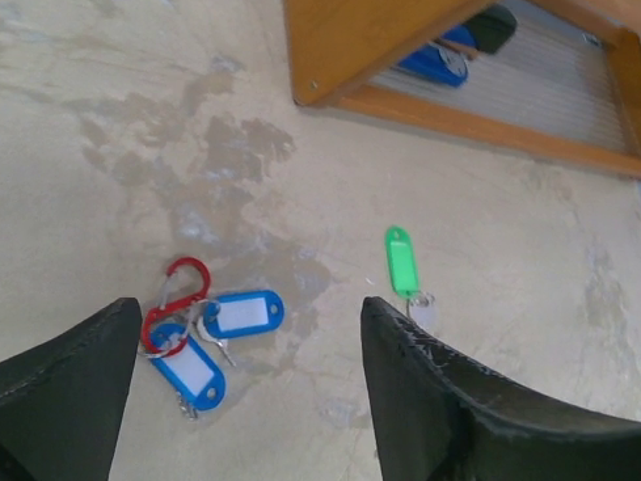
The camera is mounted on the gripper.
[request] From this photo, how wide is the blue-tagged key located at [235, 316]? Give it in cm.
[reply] 2.2 centimeters
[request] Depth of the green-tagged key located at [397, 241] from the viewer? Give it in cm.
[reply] 34.3 centimeters
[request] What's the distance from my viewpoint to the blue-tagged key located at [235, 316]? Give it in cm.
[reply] 26.4 centimeters
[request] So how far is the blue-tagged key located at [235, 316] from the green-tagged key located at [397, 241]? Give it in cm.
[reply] 13.5 centimeters
